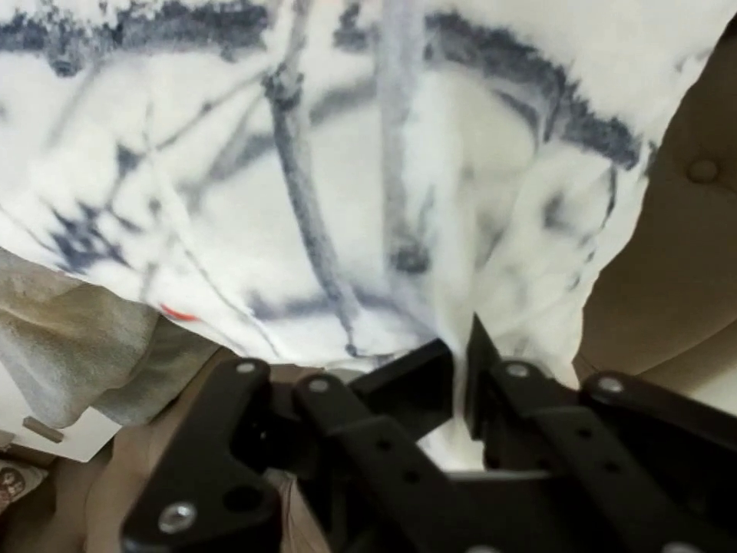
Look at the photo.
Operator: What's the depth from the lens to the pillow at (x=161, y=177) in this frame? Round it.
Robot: Roughly 15 centimetres.
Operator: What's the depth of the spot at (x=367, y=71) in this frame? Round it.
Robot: Roughly 14 centimetres.
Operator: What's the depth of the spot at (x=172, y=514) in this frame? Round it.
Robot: Roughly 8 centimetres.
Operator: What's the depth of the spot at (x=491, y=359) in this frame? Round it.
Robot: Roughly 14 centimetres.
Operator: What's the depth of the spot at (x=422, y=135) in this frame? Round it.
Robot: Roughly 14 centimetres.
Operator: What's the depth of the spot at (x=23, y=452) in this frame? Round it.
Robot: Roughly 78 centimetres.
